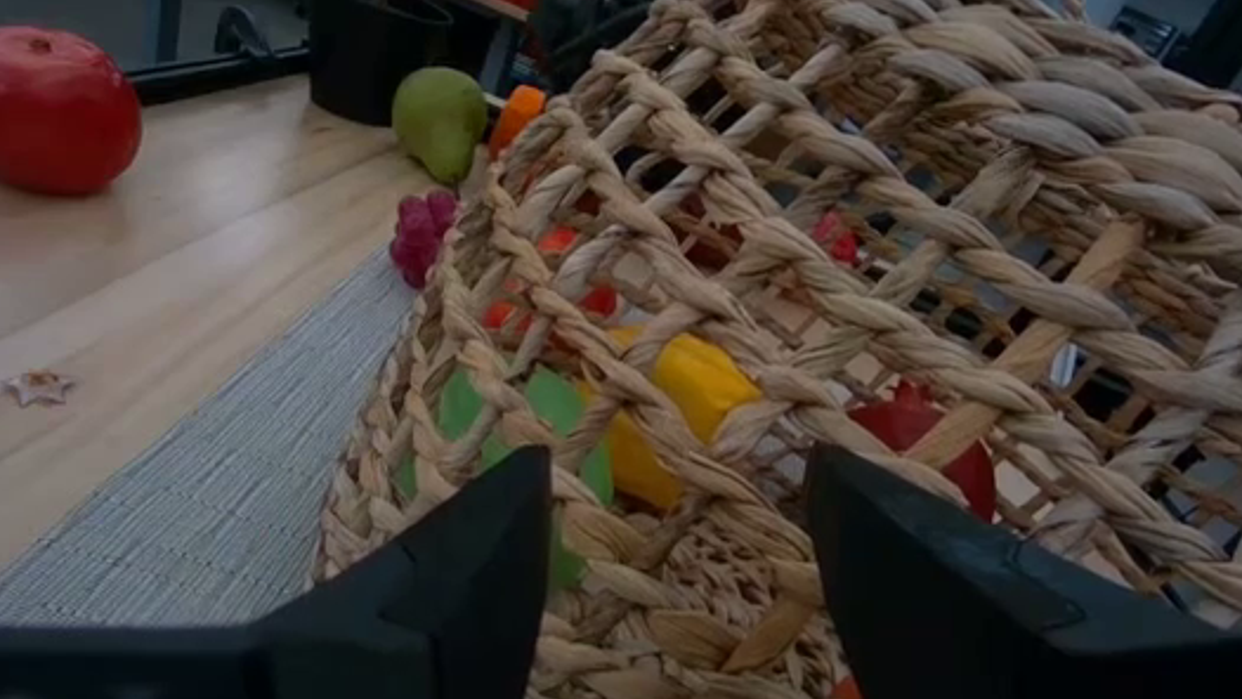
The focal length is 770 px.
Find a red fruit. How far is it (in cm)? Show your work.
Location: (43, 95)
Edges: (47, 31), (47, 192)
Size in the image = 192 - 31 = 161 px
Physical size ≈ 8.1 cm
Depth = focal length * physical size / size in the image = 770 * 8.1 / 161 = 38.7 cm
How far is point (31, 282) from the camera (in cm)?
33.8
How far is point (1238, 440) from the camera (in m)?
0.113
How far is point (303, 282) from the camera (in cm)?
41.8
